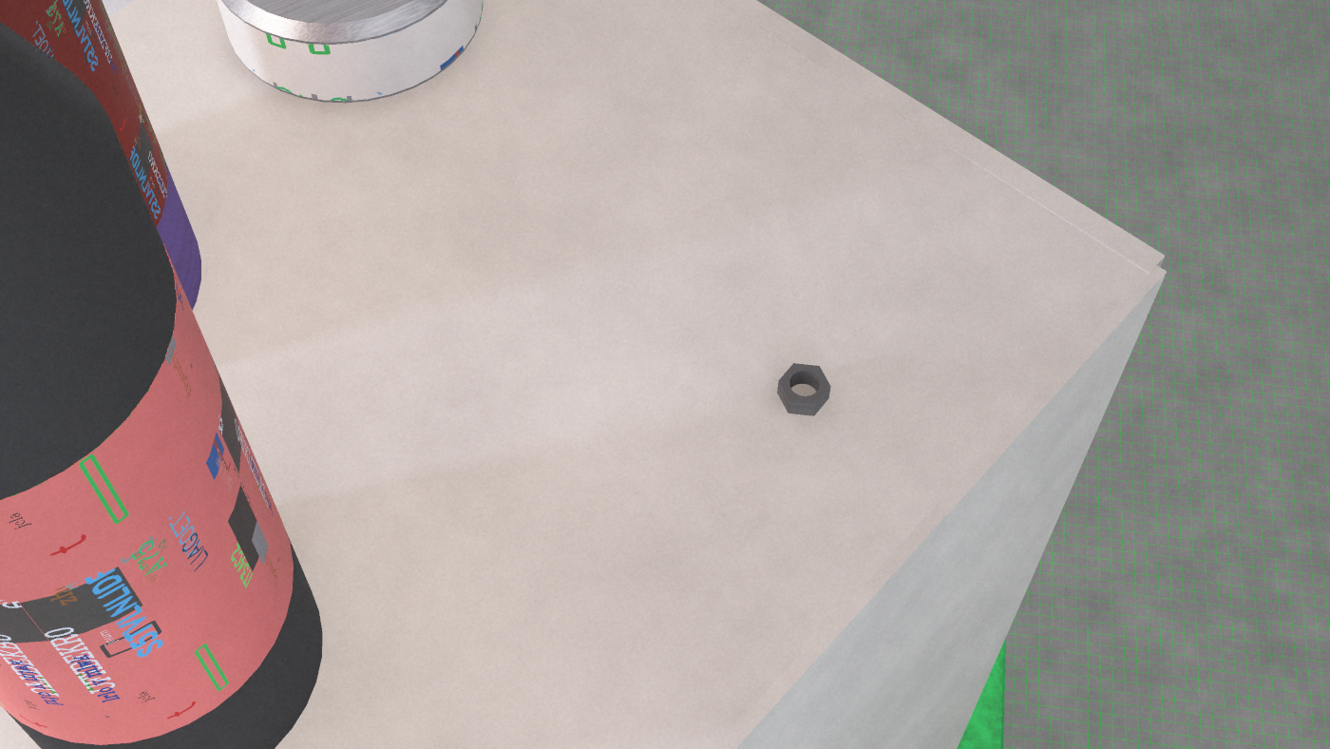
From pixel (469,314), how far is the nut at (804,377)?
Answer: 10.0 cm
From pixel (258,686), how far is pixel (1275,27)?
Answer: 226.5 cm
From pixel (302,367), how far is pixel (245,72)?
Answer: 11.9 cm
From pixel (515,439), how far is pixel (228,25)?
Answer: 17.2 cm
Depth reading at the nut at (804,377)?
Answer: 46.0 cm
